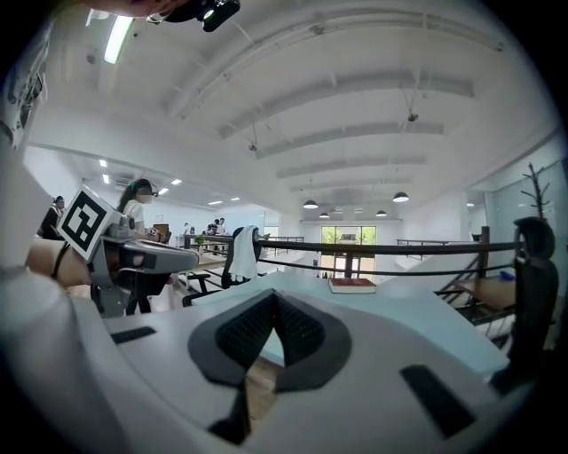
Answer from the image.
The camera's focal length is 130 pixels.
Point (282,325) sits 9 centimetres from the camera.
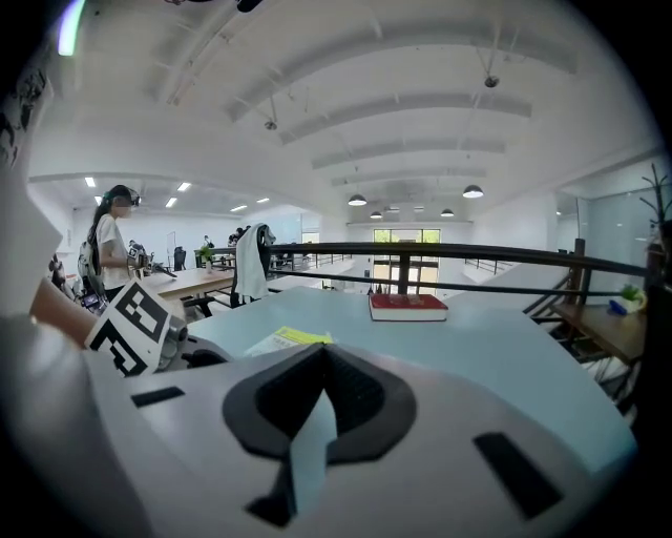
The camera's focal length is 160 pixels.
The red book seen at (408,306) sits 51 centimetres from the camera.
